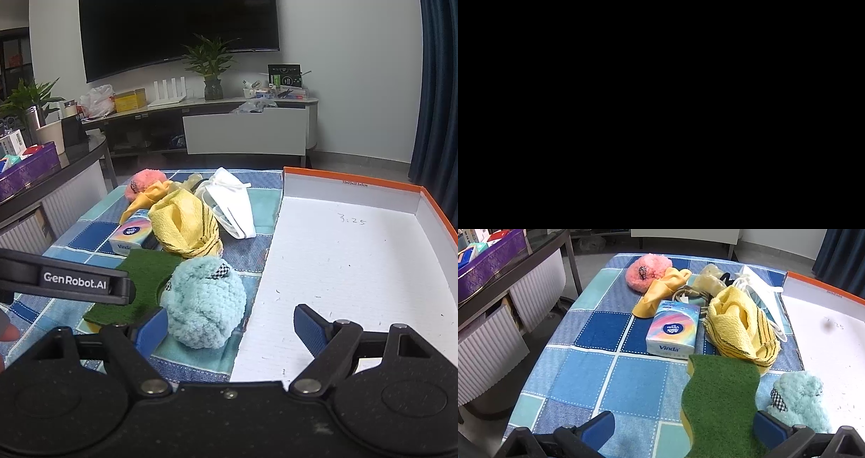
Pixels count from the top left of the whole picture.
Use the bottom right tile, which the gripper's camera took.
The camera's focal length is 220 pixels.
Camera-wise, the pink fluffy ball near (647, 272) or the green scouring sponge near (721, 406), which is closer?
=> the green scouring sponge
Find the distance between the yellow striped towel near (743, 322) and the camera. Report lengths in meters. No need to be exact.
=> 0.19m
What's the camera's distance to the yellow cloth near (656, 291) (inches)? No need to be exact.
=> 9in
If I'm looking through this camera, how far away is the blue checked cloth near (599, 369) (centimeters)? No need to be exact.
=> 20cm
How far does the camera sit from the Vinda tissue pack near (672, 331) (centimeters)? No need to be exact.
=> 20cm
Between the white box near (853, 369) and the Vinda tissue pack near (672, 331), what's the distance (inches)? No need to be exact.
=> 9in
